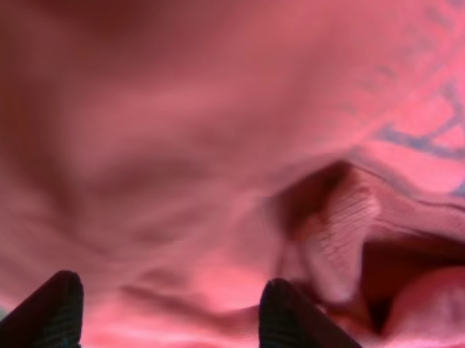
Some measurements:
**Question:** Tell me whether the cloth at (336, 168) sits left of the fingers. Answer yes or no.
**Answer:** No

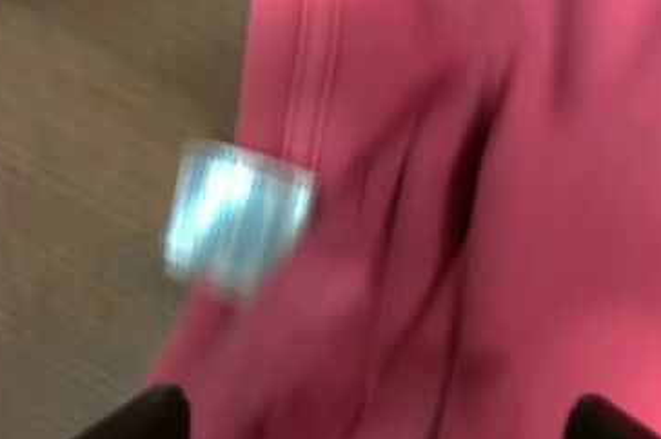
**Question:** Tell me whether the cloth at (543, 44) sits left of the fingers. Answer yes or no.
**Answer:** No

